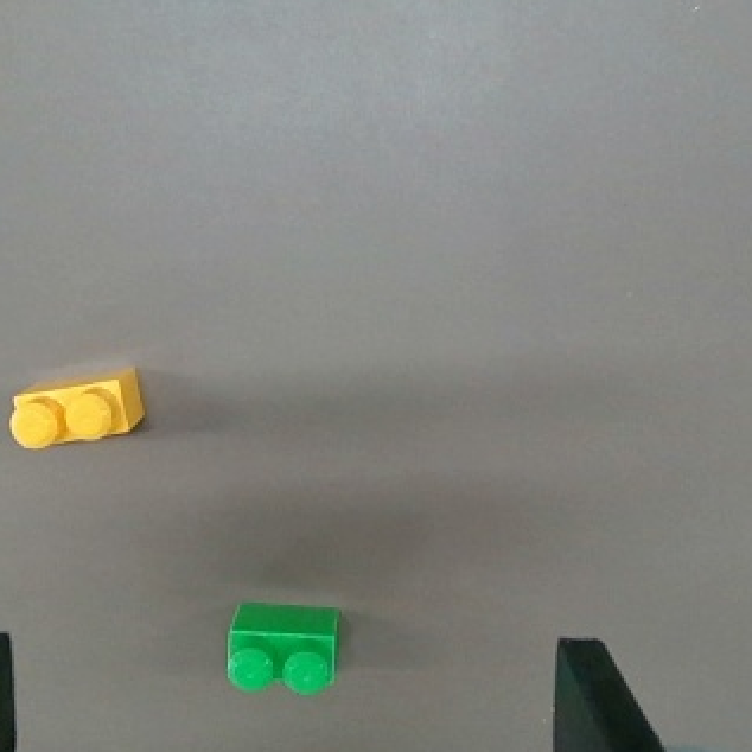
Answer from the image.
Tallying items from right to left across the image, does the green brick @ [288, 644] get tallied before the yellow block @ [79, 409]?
yes
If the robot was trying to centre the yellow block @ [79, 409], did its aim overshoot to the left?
no
